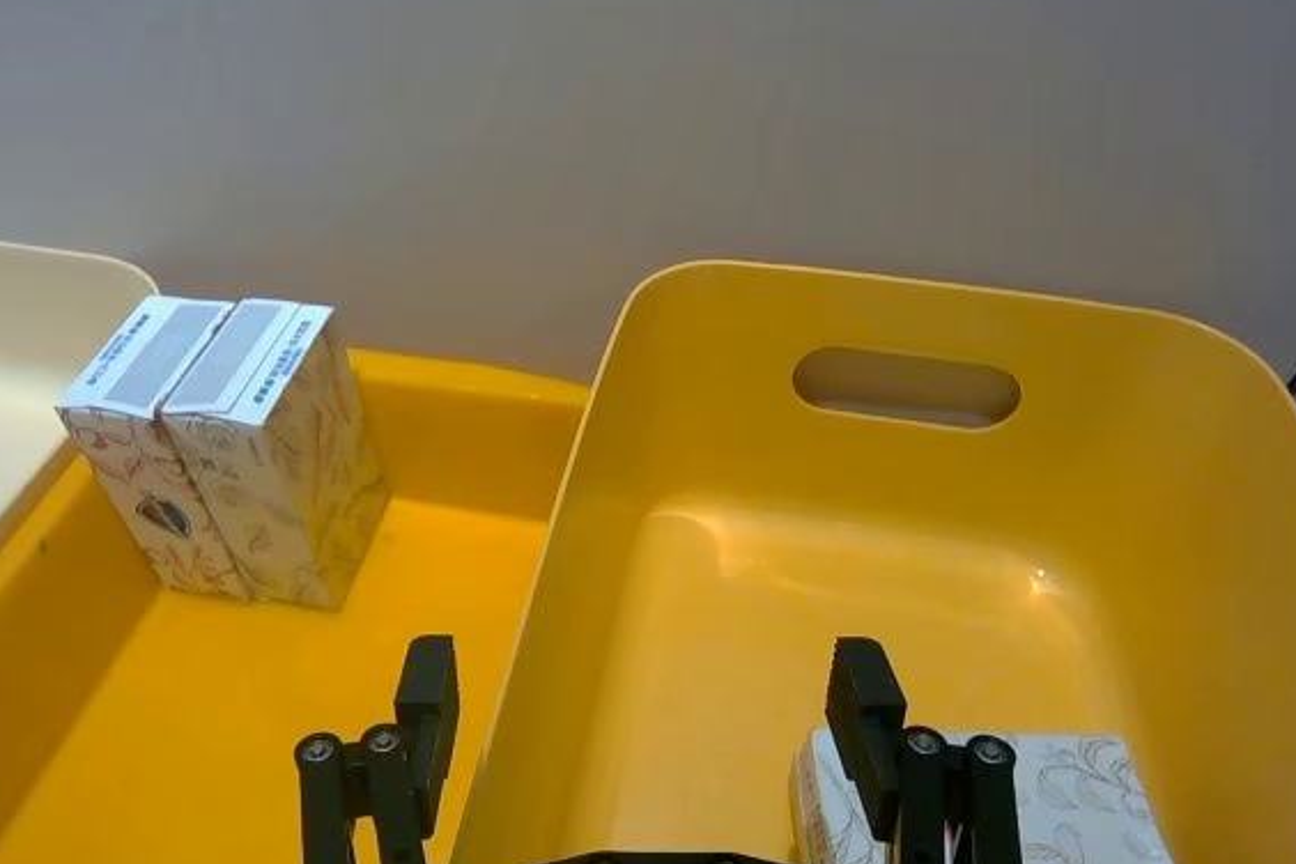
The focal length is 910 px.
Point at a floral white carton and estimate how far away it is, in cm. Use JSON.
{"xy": [267, 421], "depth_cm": 27.4}
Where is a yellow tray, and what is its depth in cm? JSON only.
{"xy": [76, 812], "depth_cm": 29.3}
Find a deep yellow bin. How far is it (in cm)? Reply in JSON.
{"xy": [1094, 559], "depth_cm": 34.4}
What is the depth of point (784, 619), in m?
0.350
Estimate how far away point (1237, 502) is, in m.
0.278
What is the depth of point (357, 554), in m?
0.355
